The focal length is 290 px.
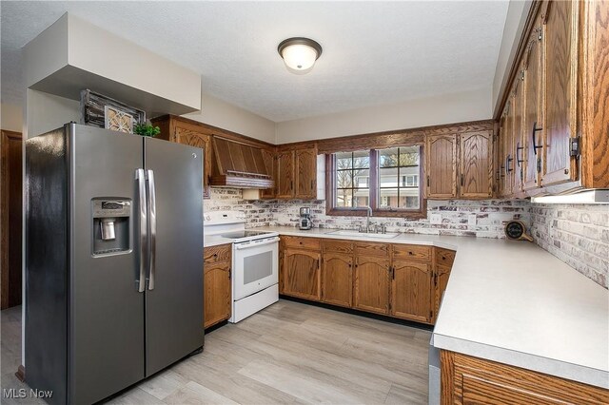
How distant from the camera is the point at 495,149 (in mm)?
2980

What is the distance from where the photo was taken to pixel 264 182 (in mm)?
3861

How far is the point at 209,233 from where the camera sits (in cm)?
351

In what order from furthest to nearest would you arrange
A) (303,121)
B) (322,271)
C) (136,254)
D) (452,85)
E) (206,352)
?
(303,121) → (322,271) → (452,85) → (206,352) → (136,254)

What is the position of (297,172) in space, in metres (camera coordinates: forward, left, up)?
(4.15, 0.10, 0.43)

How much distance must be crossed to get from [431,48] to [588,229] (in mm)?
1628

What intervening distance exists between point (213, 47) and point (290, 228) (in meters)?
2.59

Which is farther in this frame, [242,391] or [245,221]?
[245,221]

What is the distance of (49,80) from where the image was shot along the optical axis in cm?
204

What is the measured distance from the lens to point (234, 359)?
7.91 ft

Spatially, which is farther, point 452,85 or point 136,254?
point 452,85

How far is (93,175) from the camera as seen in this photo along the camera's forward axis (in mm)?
1799

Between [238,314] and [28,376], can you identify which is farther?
[238,314]

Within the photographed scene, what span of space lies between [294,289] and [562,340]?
122 inches

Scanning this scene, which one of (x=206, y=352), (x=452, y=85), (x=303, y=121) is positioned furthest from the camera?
(x=303, y=121)

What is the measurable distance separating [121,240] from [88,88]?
3.98ft

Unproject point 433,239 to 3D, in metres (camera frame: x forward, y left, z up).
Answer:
(3.10, -1.37, -0.39)

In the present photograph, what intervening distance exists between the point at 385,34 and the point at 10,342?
4.23 meters

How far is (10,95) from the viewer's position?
10.6ft

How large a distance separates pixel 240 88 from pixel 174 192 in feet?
4.82

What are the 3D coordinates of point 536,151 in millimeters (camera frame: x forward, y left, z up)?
(1295, -1029, 226)

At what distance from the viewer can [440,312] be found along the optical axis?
42.5 inches

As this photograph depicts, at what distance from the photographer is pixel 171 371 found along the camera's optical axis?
2.25 meters
